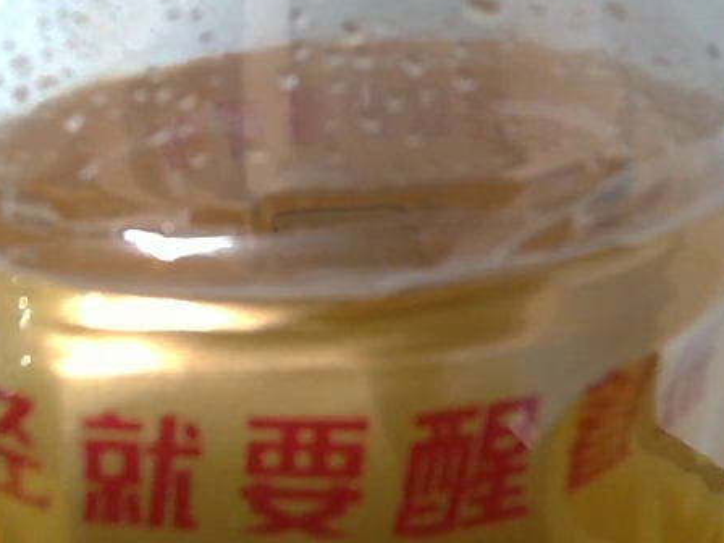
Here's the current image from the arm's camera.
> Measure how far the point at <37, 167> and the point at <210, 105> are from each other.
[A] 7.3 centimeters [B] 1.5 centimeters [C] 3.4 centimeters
C
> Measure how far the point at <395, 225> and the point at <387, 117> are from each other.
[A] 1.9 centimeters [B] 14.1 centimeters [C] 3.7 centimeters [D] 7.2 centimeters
A
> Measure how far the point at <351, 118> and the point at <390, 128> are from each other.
0.7 centimeters
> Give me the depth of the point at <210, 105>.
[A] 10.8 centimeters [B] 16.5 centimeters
A
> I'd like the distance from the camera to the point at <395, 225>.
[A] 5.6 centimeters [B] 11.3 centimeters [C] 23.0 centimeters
B
